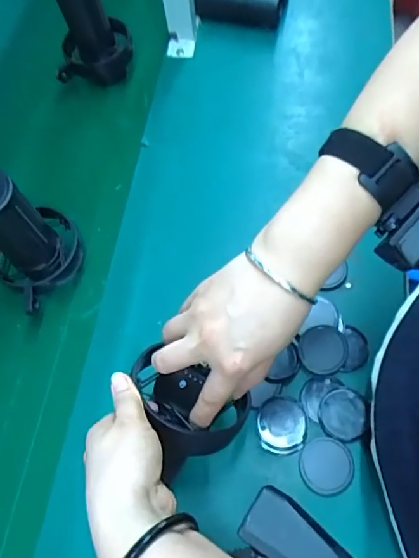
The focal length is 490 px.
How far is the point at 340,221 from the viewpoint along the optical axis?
313mm

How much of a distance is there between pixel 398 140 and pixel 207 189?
15.71 inches

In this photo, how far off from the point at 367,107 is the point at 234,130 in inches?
14.52

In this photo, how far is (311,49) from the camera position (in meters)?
0.725

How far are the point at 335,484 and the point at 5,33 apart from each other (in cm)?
107.7

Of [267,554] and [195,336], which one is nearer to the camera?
[267,554]

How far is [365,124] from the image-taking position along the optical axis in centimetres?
31.5

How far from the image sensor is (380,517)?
17.87 inches

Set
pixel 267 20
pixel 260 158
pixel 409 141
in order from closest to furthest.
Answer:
pixel 409 141, pixel 260 158, pixel 267 20

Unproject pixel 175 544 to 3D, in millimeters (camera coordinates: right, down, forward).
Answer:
(-18, 142, 268)

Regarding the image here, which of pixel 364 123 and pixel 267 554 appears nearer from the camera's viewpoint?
pixel 267 554

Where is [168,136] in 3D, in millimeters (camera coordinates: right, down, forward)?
(-56, -196, 672)

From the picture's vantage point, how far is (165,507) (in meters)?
0.307

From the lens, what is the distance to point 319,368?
506 millimetres

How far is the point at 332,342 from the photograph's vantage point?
1.681ft

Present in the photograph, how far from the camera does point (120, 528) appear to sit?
276mm

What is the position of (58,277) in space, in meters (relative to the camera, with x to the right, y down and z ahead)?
(-0.167, -0.002, 0.554)

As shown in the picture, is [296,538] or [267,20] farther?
[267,20]

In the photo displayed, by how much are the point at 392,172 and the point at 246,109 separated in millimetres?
409

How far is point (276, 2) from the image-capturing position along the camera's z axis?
0.768 metres

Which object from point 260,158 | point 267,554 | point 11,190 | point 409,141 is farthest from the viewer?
point 260,158

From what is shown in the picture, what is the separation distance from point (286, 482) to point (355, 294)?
0.664 feet

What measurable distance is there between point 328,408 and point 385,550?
0.135 metres
